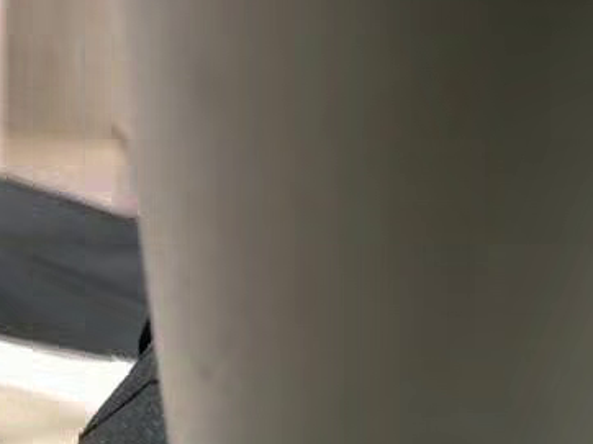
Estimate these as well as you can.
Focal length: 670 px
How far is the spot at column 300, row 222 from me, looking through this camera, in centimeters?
4.5
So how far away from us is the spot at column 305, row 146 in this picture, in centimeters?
4.3
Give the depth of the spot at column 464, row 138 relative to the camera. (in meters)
0.041
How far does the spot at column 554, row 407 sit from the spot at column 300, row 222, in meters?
0.024
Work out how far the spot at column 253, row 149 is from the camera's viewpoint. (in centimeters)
4.5
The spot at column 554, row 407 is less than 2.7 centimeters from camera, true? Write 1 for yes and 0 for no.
0
